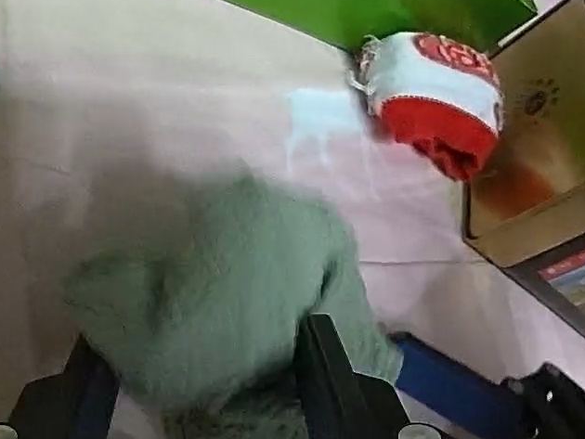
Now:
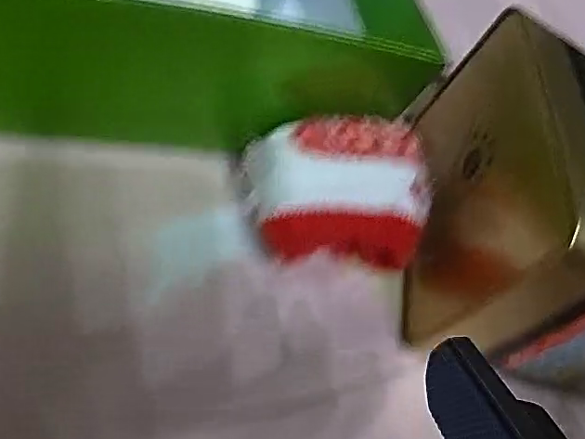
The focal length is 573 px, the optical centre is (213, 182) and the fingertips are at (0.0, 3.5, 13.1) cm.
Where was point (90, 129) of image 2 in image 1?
out of view
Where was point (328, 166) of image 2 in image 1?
[441, 70]
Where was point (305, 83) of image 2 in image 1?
[423, 4]
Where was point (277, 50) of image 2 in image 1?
out of view
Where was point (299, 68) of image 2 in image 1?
out of view
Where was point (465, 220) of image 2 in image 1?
[521, 149]
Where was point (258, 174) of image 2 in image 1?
[380, 65]
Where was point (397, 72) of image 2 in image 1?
[486, 18]
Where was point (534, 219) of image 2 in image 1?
[574, 160]
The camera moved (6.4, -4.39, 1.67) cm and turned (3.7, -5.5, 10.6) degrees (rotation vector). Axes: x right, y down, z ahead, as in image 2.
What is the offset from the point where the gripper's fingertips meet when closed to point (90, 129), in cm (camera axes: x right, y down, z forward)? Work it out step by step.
Same point in image 1: out of view, so can't triangulate
Depth: about 19.7 cm
Right of the camera = (x - centre x) * depth / focal length = (90 - 213) * 19.7 / 573 = -4.2 cm
Down from the camera = (y - centre y) * depth / focal length = (129 - 182) * 19.7 / 573 = -1.8 cm
Offset = (right, down, depth) - fingertips = (-4.2, -1.8, 19.7) - (0.0, 3.5, 13.1) = (-4.2, -5.3, 6.6) cm
Would closing now pinch that exact spot? no
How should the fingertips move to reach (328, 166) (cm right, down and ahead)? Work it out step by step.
Same point in image 1: (441, 70)
Lens distortion: too large to triangulate
Depth: about 19.1 cm
Right of the camera = (x - centre x) * depth / focal length = (328 - 213) * 19.1 / 573 = 3.8 cm
Down from the camera = (y - centre y) * depth / focal length = (166 - 182) * 19.1 / 573 = -0.5 cm
Offset = (right, down, depth) - fingertips = (3.8, -0.5, 19.1) - (0.0, 3.5, 13.1) = (3.8, -4.0, 6.0) cm
Would closing now pinch that exact spot? no
